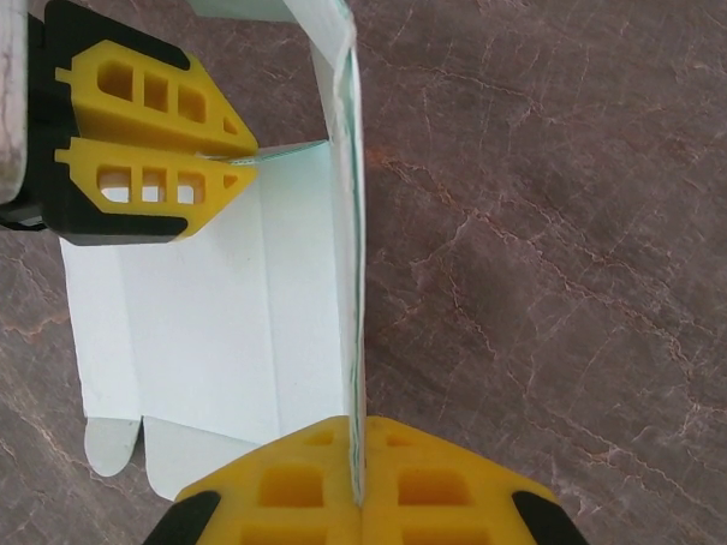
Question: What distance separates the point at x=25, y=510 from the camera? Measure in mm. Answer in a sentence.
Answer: The estimated depth of the point at x=25, y=510 from the camera is 295 millimetres.

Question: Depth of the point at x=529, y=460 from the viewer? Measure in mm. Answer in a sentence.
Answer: In this image, the depth of the point at x=529, y=460 is roughly 246 millimetres.

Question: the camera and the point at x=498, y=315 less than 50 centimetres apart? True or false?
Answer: true

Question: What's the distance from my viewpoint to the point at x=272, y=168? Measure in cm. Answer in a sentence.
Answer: From the lens, the point at x=272, y=168 is about 21 centimetres away.

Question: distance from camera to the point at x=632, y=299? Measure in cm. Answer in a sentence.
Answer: The point at x=632, y=299 appears at a camera distance of 23 centimetres.

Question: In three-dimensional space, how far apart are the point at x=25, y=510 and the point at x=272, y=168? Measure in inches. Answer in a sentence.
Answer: Taking depth into account, the point at x=25, y=510 and the point at x=272, y=168 are 11 inches apart.

